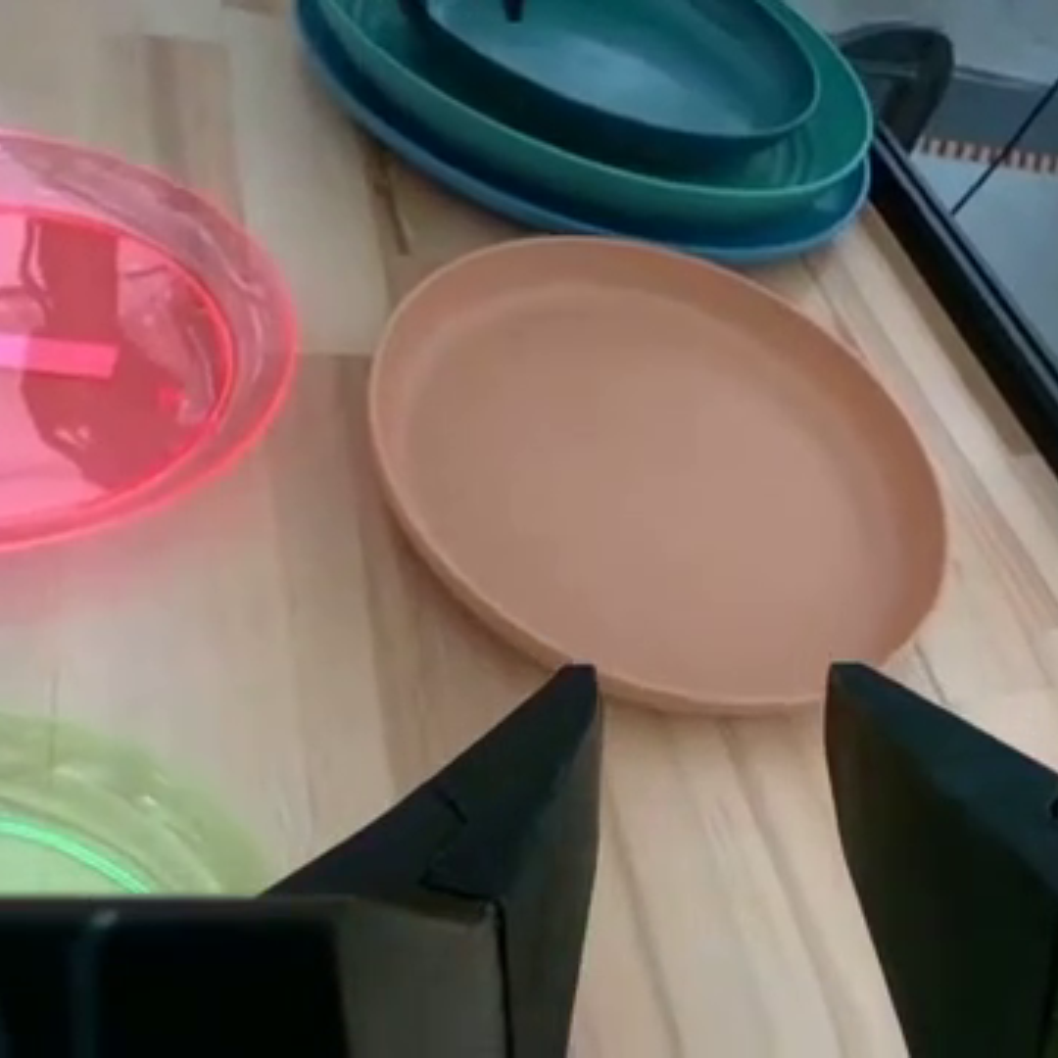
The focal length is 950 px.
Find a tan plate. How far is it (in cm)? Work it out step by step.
Position in the image: (659, 480)
Edge pixels: (378, 358), (936, 594)
Apparent size = √((936 − 378)² + (594 − 358)²) = 606 px
Physical size ≈ 18.6 cm
Depth = focal length × physical size / apparent size = 950 × 18.6 / 606 = 29.2 cm
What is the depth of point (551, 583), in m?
0.27
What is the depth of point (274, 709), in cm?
22.1
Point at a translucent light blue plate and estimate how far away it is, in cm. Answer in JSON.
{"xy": [765, 245], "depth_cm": 37.9}
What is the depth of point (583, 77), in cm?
43.9
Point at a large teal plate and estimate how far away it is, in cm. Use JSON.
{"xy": [595, 189], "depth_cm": 34.5}
